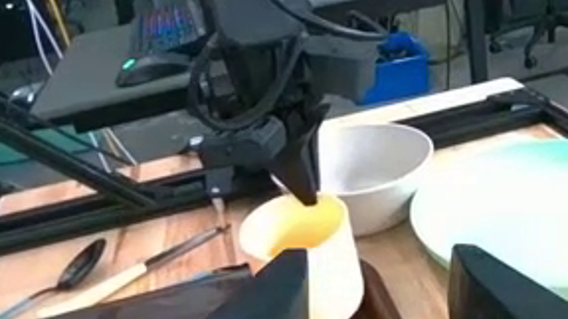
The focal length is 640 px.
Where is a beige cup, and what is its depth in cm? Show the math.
Location: (287, 226)
Opposite edges: (269, 202), (358, 304)
Size in pixels = sqrt((358 - 269)^2 + (304 - 202)^2) = 135 px
True size: about 10.9 cm
Distance from the camera = focal length * true size / size in pixels = 640 * 10.9 / 135 = 51.7 cm
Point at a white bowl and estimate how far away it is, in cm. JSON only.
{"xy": [375, 157], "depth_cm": 72.6}
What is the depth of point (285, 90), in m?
0.45
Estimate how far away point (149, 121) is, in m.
1.07
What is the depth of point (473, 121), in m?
0.82
